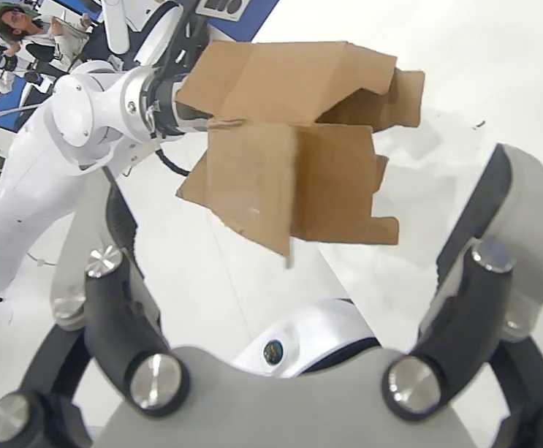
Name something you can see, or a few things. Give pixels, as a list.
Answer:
- carton [300,126]

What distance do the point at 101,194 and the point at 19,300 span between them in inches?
182.22

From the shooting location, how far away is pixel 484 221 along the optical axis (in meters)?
0.08

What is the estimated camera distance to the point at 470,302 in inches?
2.84

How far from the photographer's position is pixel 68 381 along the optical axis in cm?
8.6

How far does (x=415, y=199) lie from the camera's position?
0.34 metres

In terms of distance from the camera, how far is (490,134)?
0.30 metres

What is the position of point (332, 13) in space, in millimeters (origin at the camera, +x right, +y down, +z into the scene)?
(98, -319, 482)

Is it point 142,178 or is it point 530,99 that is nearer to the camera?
point 530,99

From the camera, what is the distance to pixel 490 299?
72 mm

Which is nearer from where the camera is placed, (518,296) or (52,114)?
(518,296)

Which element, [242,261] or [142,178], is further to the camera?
[142,178]

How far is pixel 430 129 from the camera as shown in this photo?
340 mm

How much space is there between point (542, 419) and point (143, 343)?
0.259ft

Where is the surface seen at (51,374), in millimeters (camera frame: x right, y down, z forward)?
(-46, 32, 82)

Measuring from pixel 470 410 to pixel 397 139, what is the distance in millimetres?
239

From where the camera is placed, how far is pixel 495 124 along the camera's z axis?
0.30 metres

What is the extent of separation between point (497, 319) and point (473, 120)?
304mm
